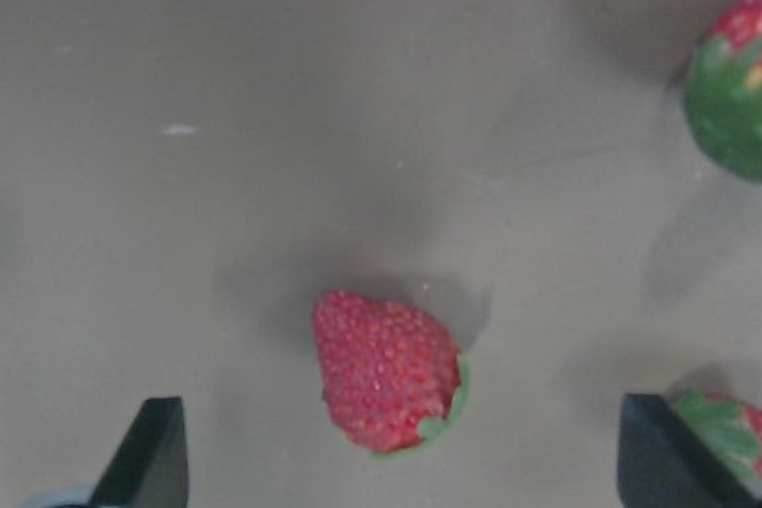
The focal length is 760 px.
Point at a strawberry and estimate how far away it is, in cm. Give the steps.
Location: (389, 358)
Endpoints: (381, 301), (404, 447)
Size in the image = √((404 - 381)² + (447 - 301)²) = 148 px
Actual size ≈ 3.0 cm
Distance = focal length × actual size / size in the image = 760 × 3.0 / 148 = 15.4 cm
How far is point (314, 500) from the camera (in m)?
0.214
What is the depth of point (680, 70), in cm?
13.6
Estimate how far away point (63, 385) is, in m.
0.184
